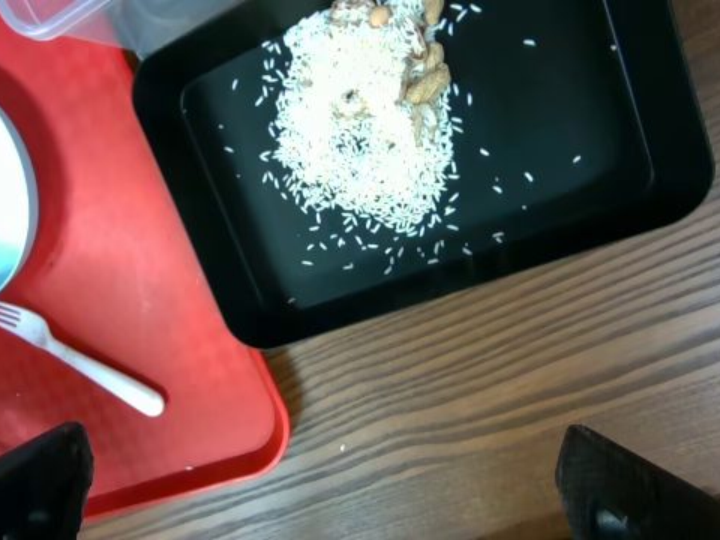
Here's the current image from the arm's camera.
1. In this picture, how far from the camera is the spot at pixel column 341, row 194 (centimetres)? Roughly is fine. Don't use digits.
thirty-one centimetres
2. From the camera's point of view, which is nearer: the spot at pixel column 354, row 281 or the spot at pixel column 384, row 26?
the spot at pixel column 384, row 26
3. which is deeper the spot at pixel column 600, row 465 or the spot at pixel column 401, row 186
the spot at pixel column 401, row 186
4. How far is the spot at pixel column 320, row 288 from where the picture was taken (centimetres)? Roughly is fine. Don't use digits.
thirty-two centimetres
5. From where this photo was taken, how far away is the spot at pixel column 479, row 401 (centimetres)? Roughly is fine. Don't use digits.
thirty-three centimetres
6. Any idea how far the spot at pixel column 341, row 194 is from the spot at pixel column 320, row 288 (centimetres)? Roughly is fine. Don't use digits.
six centimetres
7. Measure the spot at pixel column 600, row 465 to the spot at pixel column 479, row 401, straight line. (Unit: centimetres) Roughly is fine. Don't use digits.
twenty-five centimetres
